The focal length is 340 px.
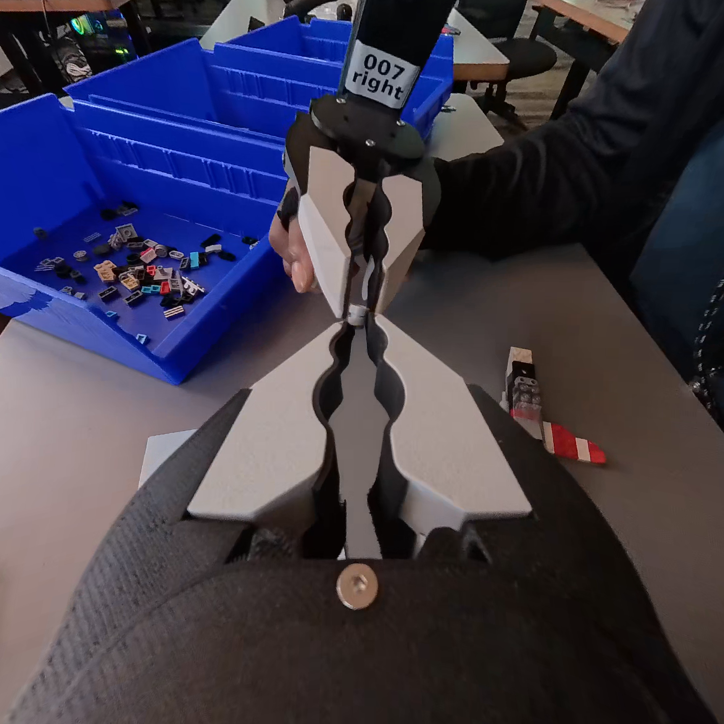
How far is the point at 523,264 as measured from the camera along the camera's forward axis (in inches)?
14.48

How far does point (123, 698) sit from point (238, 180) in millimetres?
371

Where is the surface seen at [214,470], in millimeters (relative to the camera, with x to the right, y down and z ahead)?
(-31, 23, 72)

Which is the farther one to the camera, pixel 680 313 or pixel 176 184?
pixel 176 184

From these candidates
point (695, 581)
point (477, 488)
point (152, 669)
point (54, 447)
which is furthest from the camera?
point (54, 447)

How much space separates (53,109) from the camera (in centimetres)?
34.1

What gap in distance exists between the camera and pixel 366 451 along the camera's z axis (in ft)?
0.79

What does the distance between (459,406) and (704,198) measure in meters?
0.30

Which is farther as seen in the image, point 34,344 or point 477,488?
point 34,344

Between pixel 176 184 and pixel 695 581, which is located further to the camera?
pixel 176 184

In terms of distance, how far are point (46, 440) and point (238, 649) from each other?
0.28 m

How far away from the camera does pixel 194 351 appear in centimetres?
24.8

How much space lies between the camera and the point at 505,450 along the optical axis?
7.7 centimetres

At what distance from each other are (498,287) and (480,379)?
0.12m

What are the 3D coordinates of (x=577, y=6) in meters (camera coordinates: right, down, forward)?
(0.793, -1.302, 1.233)

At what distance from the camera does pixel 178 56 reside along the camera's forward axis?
427mm

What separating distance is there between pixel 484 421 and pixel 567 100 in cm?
241.3

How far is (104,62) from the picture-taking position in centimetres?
255.5

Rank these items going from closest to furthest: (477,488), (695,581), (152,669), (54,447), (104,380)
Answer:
(152,669) → (477,488) → (695,581) → (54,447) → (104,380)

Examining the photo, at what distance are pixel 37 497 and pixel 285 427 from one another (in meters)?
0.24

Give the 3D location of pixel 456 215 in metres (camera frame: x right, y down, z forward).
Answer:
(0.094, -0.144, 0.332)

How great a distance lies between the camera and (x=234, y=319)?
282 millimetres

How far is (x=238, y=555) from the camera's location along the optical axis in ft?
0.20
